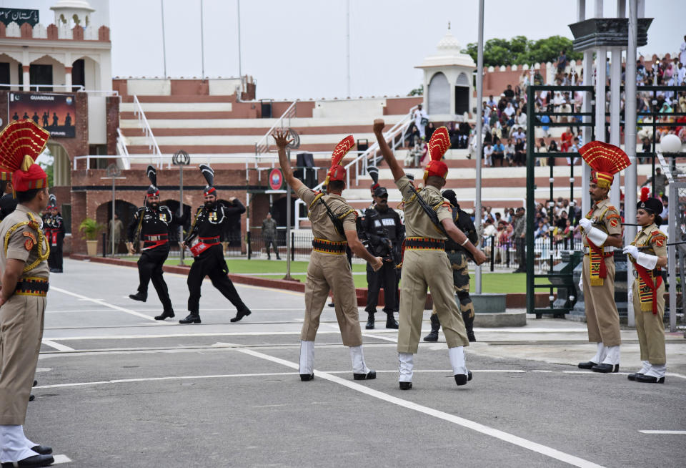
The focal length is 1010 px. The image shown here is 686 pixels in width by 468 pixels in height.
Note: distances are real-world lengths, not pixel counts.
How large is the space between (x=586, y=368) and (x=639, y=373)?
84 cm

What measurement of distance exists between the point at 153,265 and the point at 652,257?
890 cm

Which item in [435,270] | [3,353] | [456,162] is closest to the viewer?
[3,353]

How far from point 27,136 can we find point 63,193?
44.8 meters

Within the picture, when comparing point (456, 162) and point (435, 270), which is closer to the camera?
point (435, 270)

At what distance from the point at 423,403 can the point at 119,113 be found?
1938 inches

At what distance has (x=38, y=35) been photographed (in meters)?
54.6

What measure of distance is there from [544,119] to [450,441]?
33316 millimetres

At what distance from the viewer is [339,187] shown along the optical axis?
9.98m

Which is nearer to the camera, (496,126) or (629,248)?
(629,248)

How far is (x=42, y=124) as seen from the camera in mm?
50312

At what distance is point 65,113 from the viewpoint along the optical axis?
51.1 meters

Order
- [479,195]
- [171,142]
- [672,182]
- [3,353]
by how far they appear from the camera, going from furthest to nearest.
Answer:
[171,142] → [479,195] → [672,182] → [3,353]

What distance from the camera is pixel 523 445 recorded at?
6.93 meters

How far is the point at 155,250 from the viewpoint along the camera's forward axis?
16.5 m

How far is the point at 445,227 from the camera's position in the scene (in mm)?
9227

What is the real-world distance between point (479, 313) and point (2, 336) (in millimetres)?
9784

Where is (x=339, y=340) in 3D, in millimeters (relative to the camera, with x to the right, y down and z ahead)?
(-52, 1396, 13344)

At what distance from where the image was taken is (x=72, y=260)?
140ft

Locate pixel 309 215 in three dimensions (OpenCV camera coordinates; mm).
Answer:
(-343, -192, 10266)

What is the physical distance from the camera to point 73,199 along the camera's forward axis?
47.5 metres

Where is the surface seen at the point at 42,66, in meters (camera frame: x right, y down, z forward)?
(-16.54, -9.22, 55.84)
